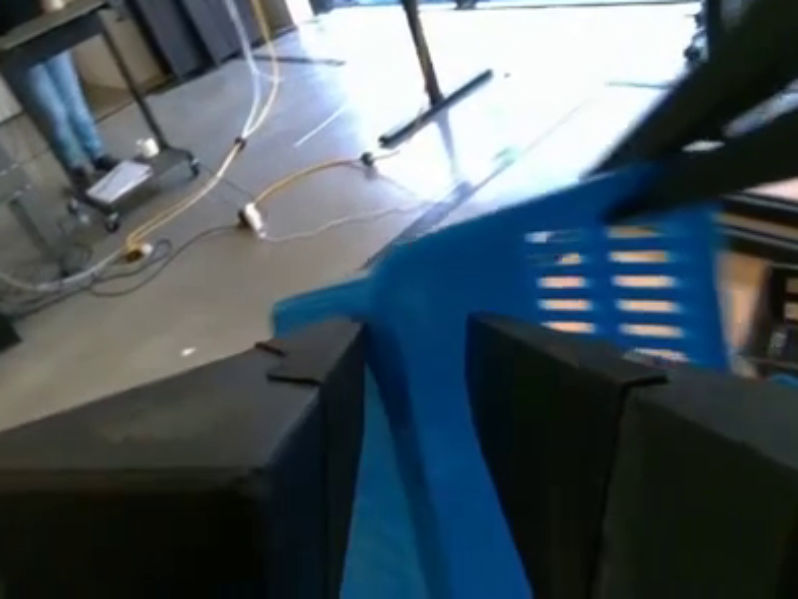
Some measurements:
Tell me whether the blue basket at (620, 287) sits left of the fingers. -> no
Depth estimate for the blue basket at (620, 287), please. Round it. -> 6 inches
